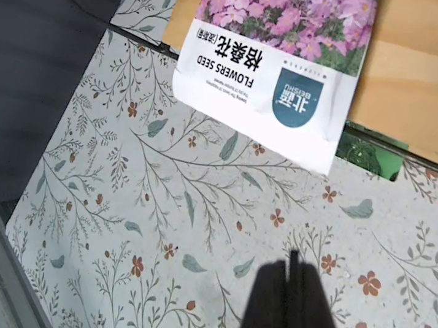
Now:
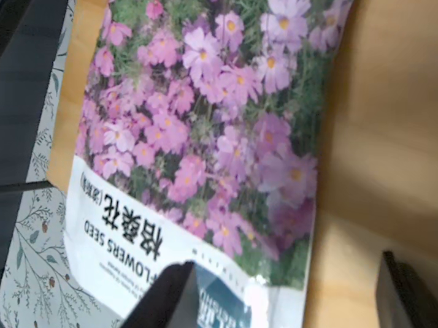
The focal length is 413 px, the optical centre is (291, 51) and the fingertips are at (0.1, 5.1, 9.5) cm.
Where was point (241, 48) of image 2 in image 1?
out of view
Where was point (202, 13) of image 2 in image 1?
out of view
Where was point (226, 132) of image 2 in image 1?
out of view
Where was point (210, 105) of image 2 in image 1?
out of view
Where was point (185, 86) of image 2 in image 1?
out of view
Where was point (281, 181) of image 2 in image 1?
[355, 10]
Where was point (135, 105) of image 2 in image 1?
out of view
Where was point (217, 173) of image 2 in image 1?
[308, 16]
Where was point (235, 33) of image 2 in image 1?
out of view
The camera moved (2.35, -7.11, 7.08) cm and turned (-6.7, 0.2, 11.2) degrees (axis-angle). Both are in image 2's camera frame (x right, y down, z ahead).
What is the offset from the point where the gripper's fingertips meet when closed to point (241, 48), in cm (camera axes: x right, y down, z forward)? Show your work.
Same point in image 1: out of view, so can't triangulate
Depth ≈ 11.5 cm
Right of the camera = (x - centre x) × depth / focal length = (241 - 291) × 11.5 / 413 = -1.4 cm
Down from the camera = (y - centre y) × depth / focal length = (48 - 51) × 11.5 / 413 = -0.1 cm
From the fingertips = (right, down, depth) - fingertips = (-1.4, -0.1, 11.5) - (0.1, 5.1, 9.5) = (-1.5, -5.2, 2.0) cm
Is that point where the fingertips would close? no
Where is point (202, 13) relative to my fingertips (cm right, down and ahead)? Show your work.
Same point in image 1: out of view, so can't triangulate
Depth ≈ 12.5 cm
Right of the camera = (x - centre x) × depth / focal length = (202 - 291) × 12.5 / 413 = -2.7 cm
Down from the camera = (y - centre y) × depth / focal length = (13 - 51) × 12.5 / 413 = -1.2 cm
From the fingertips = (right, down, depth) - fingertips = (-2.7, -1.2, 12.5) - (0.1, 5.1, 9.5) = (-2.8, -6.3, 3.0) cm
Is that point where the fingertips would close? no
